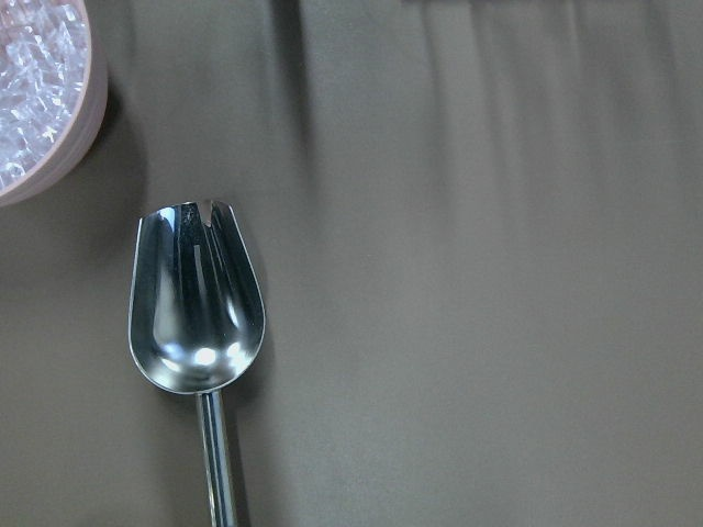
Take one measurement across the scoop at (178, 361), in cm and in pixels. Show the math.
Actual size ≈ 8.1 cm
Edges: (134, 358), (248, 366)
Size in the image = √((248 - 134)² + (366 - 358)²) = 114 px
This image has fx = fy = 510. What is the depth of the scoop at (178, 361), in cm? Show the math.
Depth = focal length · actual size / size in the image = 510 · 8.1 / 114 = 36.2 cm
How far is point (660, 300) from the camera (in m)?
0.424
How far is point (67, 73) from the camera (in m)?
0.349
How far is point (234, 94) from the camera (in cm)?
41.3
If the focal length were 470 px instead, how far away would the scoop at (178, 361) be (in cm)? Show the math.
Depth = focal length · actual size / size in the image = 470 · 8.1 / 114 = 33.4 cm
